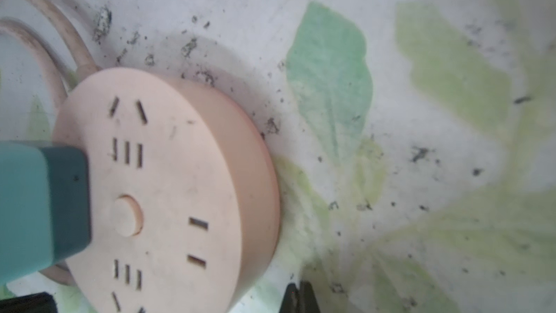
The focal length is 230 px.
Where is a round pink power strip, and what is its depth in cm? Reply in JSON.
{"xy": [185, 195], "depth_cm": 7.9}
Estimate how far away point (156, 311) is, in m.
0.09
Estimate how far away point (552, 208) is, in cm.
6.9
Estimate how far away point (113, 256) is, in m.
0.10
